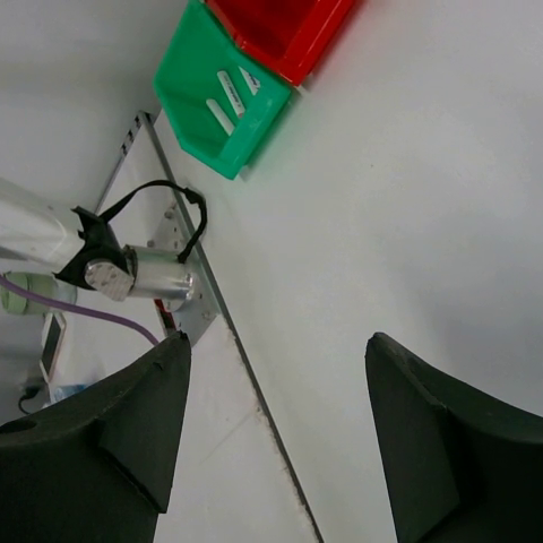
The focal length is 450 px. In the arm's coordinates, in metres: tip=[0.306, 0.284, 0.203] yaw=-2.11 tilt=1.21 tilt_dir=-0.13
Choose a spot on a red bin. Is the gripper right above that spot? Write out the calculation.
Red bin: pixel (304, 28)
Where the gripper would land: (516, 346)
Offset right in the picture ≈ -0.143 m
Offset up in the picture ≈ 0.298 m
Picture right, in the arm's axes = (cos(yaw), sin(yaw)) = (cos(-2.11), sin(-2.11)) = (-0.513, -0.858)
Picture up, in the arm's axes = (-sin(yaw), cos(yaw)) = (0.858, -0.513)
Move = offset right * picture right + offset up * picture up = -0.143 * (-0.513, -0.858) + 0.298 * (0.858, -0.513) = (0.329, -0.030) m
New position = tip + move = (0.306, 0.284) + (0.329, -0.030) = (0.635, 0.254) m
Distance to move = sqrt(0.329^2 + (-0.030)^2) = 0.330 m
Lined up (within 0.02 m)? 0.330 >= 0.02, so no
